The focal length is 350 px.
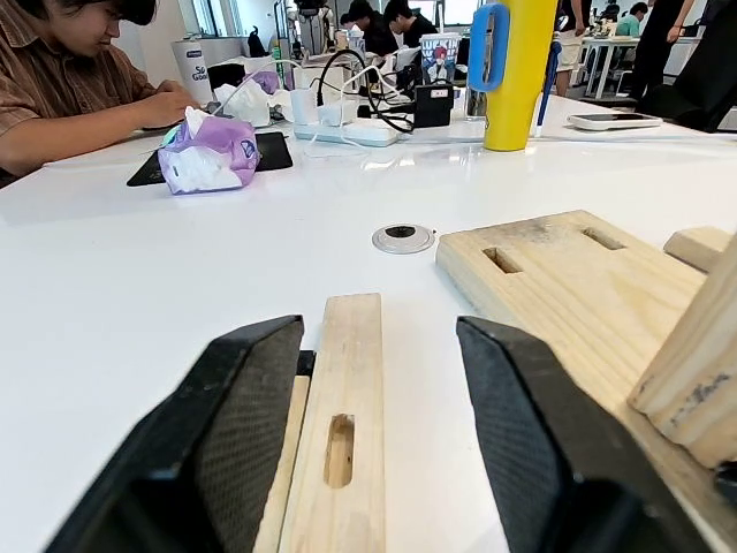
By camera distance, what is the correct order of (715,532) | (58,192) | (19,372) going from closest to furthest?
(715,532), (19,372), (58,192)

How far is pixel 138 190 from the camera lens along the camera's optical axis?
490 millimetres

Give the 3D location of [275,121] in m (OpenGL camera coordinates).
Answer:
(-0.237, 0.426, -0.834)

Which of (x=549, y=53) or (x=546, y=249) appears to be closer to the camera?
(x=546, y=249)

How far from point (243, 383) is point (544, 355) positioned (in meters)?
0.059

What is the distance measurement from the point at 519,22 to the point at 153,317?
0.564 meters

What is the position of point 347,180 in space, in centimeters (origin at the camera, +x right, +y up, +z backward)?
(-3.9, 16.8, -48.8)

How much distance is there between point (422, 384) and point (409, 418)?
0.023m

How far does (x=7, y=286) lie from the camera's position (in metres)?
0.299

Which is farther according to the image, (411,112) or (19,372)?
(411,112)

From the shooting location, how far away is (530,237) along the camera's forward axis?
0.885ft

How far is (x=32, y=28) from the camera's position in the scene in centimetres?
66.4

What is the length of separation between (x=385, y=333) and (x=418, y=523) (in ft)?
0.369

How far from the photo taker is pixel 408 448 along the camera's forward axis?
0.536 ft

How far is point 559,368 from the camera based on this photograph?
0.065m

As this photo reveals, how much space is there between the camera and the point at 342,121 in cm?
64.5

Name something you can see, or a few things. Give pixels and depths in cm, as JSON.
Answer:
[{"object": "loose slotted bar", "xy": [346, 380], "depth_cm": 17.2}]

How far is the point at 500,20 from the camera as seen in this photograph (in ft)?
1.522
